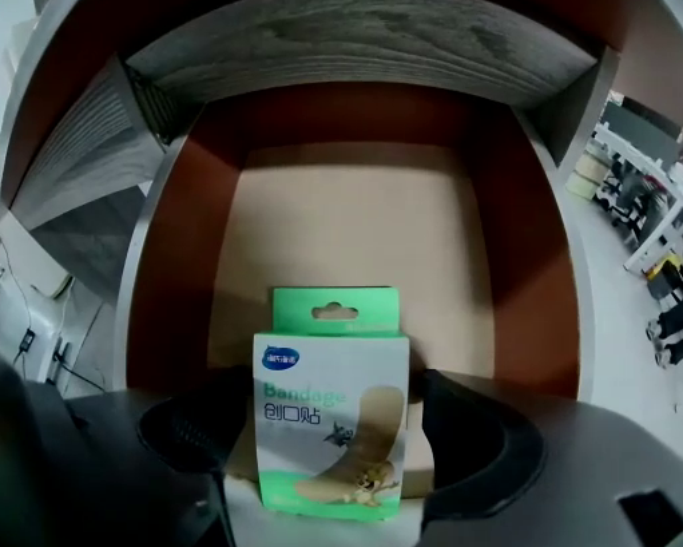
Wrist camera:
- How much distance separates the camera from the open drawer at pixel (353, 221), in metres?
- Depth: 0.116 metres.
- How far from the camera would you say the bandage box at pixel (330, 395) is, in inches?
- Around 3.6 inches.
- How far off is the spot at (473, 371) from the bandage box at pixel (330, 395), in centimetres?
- That's roughly 7.8 centimetres.
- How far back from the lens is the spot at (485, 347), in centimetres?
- The spot at (485, 347) sits about 9.6 centimetres away.
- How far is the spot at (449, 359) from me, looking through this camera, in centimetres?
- Close to 9.7 centimetres.
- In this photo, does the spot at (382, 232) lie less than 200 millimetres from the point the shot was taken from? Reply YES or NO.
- YES
